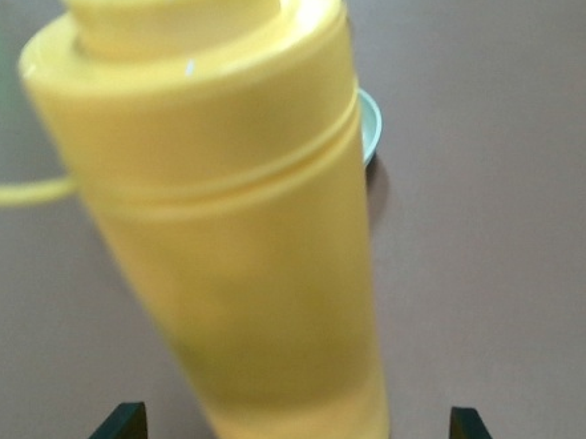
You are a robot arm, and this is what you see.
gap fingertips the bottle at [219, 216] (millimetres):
97
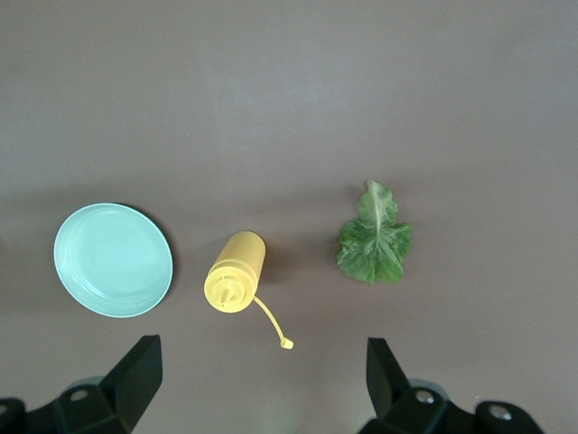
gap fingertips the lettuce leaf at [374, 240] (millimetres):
416
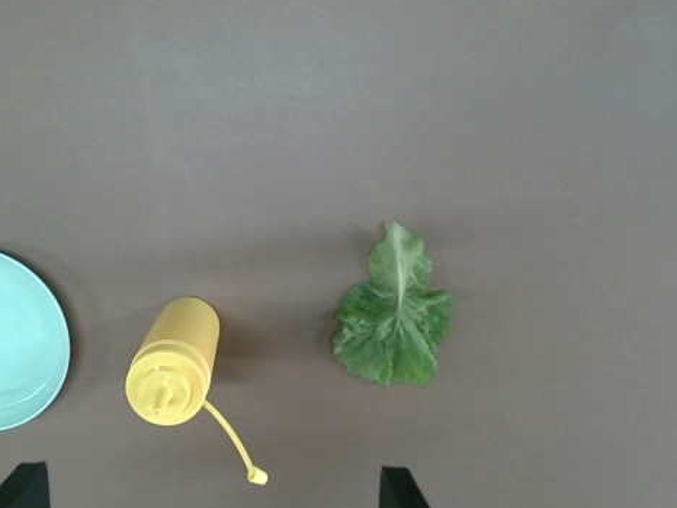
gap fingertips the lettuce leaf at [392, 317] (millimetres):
425
